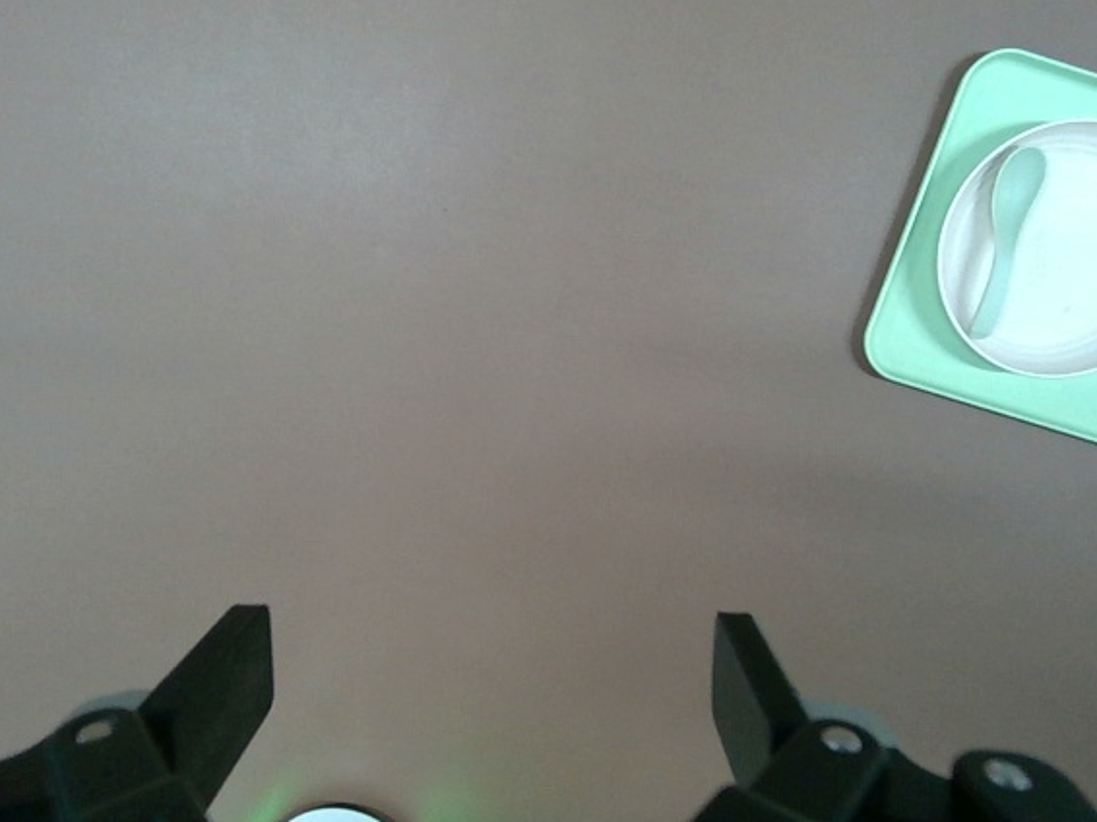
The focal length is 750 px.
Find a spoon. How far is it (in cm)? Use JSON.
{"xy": [1020, 179], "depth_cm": 57.9}
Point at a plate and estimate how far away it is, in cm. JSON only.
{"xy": [1080, 303], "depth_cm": 59.5}
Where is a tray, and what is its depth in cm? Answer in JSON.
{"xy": [1014, 90], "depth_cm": 57.8}
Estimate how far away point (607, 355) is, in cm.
62.7
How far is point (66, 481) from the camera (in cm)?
65.7
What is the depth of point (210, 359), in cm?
63.5
